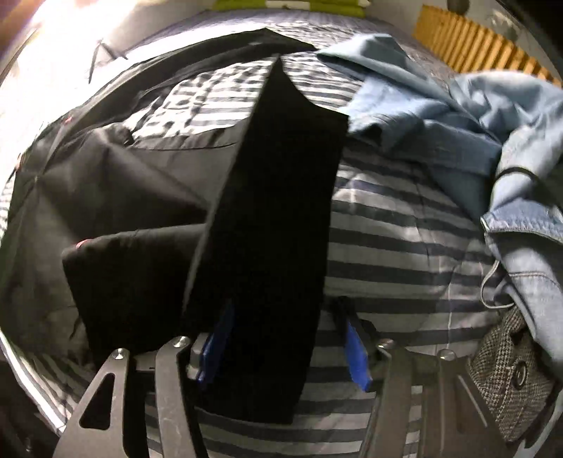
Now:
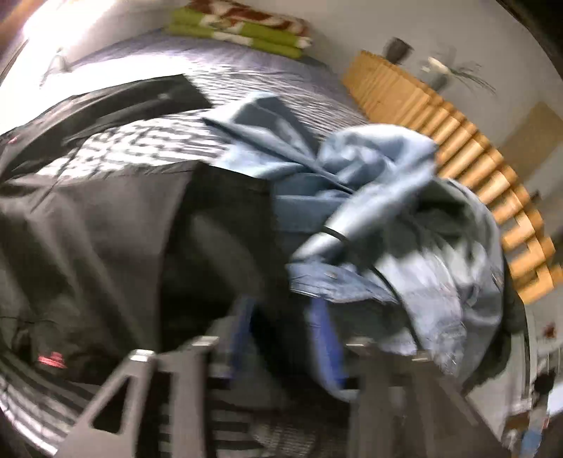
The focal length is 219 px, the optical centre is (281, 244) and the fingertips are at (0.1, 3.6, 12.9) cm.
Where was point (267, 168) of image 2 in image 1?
[417, 105]
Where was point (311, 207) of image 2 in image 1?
[483, 147]
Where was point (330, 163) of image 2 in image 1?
[467, 107]
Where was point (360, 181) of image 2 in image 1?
[499, 129]
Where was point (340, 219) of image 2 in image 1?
[524, 158]
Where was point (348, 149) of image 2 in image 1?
[478, 94]
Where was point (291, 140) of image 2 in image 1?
[426, 79]
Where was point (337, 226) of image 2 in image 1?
[526, 165]
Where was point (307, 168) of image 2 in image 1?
[452, 109]
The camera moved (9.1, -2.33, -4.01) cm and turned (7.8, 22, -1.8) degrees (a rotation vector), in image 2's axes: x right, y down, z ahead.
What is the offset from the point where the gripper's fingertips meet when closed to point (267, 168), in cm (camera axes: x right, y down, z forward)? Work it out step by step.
In image 1: (417, 105)
Lens distortion: too large to triangulate
Estimated depth ≈ 24.8 cm
Right of the camera ≈ -1.7 cm
Down from the camera ≈ -9.0 cm
Offset = (right, down, depth) - fingertips = (-1.7, -9.0, 24.8) - (0.1, 3.6, 12.9) = (-1.8, -12.6, 11.9) cm
Would the fingertips close on that exact spot? no
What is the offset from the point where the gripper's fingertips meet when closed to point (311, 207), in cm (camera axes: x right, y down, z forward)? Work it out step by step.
In image 1: (483, 147)
Lens distortion: too large to triangulate
Estimated depth ≈ 22.5 cm
Right of the camera = (x - centre x) · depth / focal length = (311 - 281) · 22.5 / 219 = 3.1 cm
Down from the camera = (y - centre y) · depth / focal length = (207 - 244) · 22.5 / 219 = -3.8 cm
Offset = (right, down, depth) - fingertips = (3.1, -3.8, 22.5) - (0.1, 3.6, 12.9) = (3.0, -7.4, 9.6) cm
Would the fingertips close on that exact spot? no
